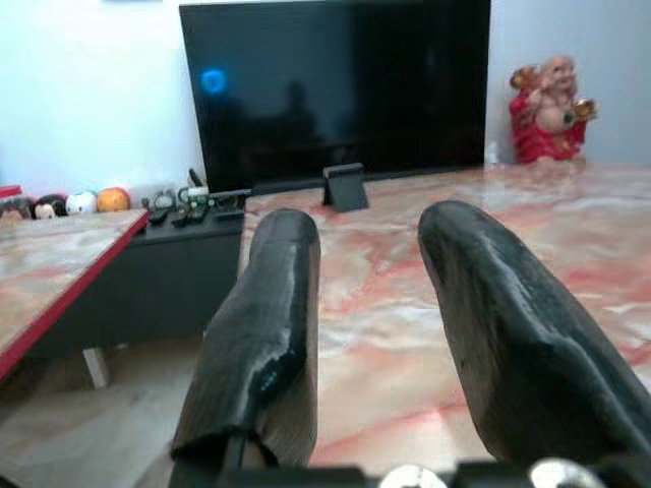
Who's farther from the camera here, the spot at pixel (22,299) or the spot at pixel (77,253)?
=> the spot at pixel (77,253)
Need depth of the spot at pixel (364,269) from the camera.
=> 422 millimetres
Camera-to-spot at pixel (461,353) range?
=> 82 millimetres
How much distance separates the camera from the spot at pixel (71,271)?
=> 510 millimetres
